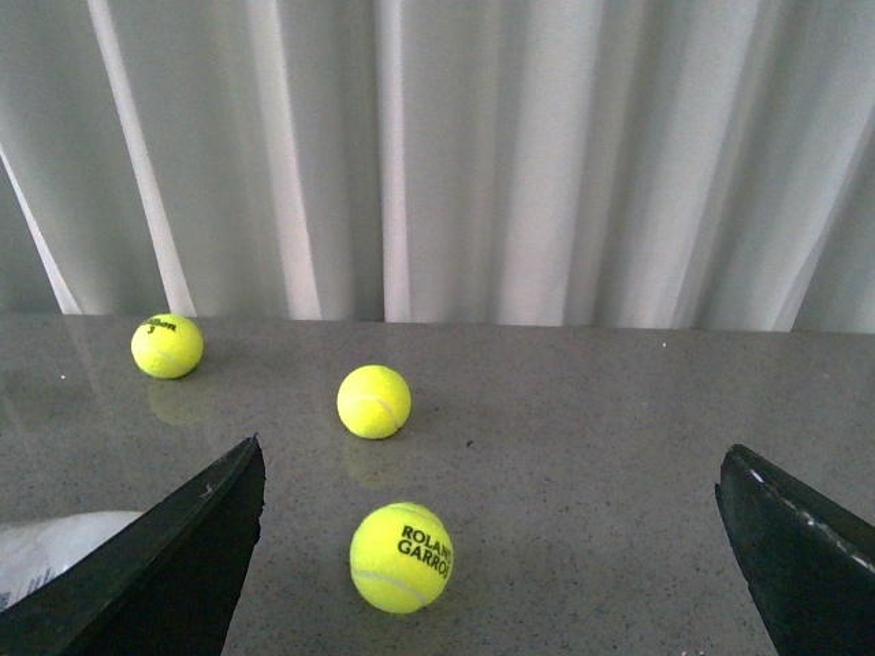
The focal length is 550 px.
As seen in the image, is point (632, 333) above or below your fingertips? Above
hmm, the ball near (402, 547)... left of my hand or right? Left
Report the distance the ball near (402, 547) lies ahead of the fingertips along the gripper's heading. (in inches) 5.8 inches
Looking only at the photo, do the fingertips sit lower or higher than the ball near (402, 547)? Higher
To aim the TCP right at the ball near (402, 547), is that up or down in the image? Down
